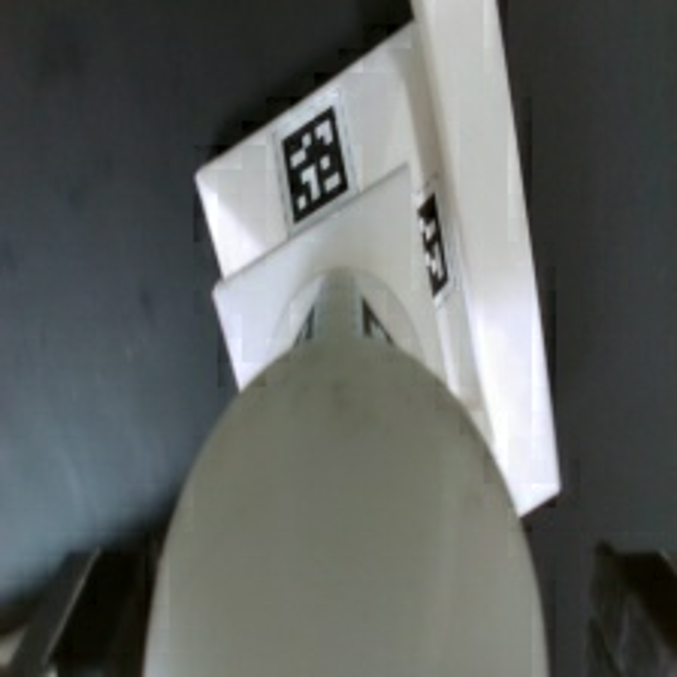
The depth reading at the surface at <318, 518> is 62 millimeters.
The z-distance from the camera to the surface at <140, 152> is 184 millimeters.
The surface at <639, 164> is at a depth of 185 millimeters.
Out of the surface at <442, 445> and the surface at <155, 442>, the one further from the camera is the surface at <155, 442>.
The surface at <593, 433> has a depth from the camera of 206 millimeters.
